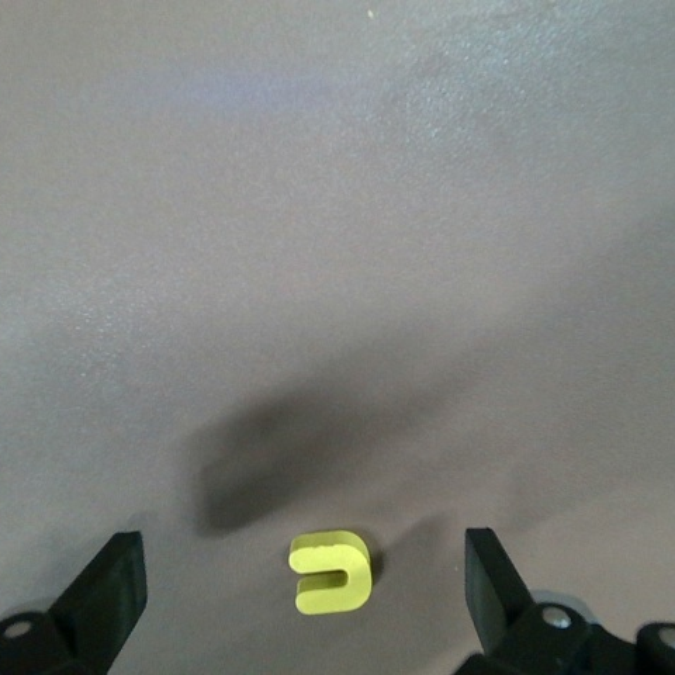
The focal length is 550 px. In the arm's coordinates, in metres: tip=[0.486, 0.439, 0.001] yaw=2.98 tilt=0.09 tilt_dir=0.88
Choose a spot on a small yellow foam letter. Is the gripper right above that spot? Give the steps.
Small yellow foam letter: at (331, 558)
Going straight down, the gripper lands at: (306, 536)
Gap right in the image ≈ 0.008 m
Gap up in the image ≈ -0.006 m
Image right, in the arm's axes = (cos(yaw), sin(yaw)) = (cos(2.98), sin(2.98)) = (-0.987, 0.161)
Image up, in the arm's axes = (-sin(yaw), cos(yaw)) = (-0.161, -0.987)
Move = gap right × image right + gap up × image up = 0.008 × (-0.987, 0.161) + (-0.006) × (-0.161, -0.987) = (-0.007, 0.007) m
Target = tip + move = (0.486, 0.439) + (-0.007, 0.007) = (0.479, 0.446) m
Length of the move = √((-0.007)² + 0.007²) = 0.010 m
Lined up (within 0.02 m)? 0.010 < 0.02, so yes
